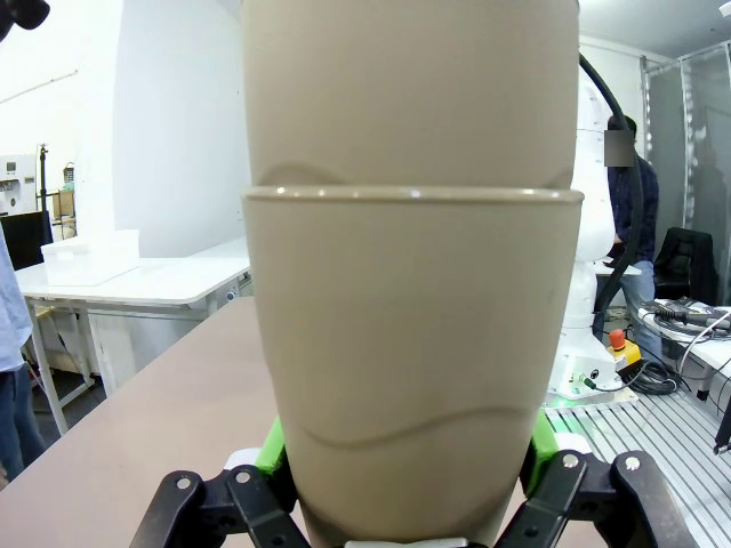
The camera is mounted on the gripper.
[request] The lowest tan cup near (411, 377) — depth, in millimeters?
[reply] Around 73 millimeters
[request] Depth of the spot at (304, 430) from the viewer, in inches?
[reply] Around 3.4 inches
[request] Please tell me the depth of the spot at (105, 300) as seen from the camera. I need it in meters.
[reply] Around 1.030 meters
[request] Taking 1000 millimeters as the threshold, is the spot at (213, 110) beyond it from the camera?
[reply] Yes
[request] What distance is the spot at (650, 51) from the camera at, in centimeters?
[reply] Around 318.5 centimeters
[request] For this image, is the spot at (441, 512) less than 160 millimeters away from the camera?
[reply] Yes
